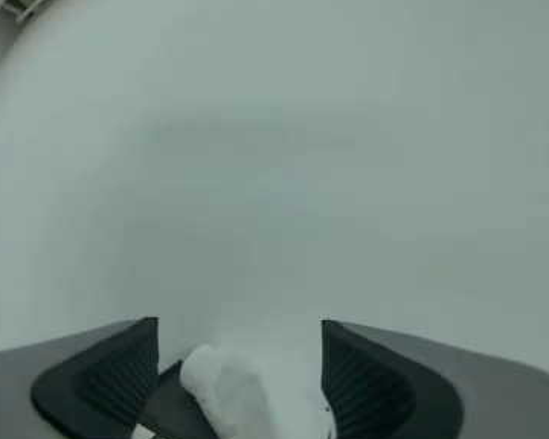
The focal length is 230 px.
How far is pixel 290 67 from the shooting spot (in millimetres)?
265

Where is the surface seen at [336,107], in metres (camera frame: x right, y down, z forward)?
(0.073, -0.126, 0.246)

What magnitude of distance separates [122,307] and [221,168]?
0.219 meters

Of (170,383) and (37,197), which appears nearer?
(170,383)

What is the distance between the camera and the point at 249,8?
0.302 meters

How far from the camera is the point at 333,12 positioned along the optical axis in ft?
0.895

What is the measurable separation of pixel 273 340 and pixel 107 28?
0.783m

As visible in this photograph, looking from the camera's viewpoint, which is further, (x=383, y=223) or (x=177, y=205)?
(x=177, y=205)

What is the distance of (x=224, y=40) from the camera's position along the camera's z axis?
0.965 ft

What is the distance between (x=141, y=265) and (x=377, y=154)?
0.299 meters

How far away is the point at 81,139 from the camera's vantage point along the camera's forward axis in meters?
0.315

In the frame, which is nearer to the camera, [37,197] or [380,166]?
[380,166]

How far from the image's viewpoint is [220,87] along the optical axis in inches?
10.89

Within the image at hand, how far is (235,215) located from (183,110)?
17.2cm

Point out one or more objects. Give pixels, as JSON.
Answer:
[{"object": "holder", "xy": [179, 422]}]

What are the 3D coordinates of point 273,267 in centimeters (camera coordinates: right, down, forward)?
(0.0, 4.8, 22.8)

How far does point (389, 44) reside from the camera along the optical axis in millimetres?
250

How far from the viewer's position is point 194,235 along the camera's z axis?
24.6cm
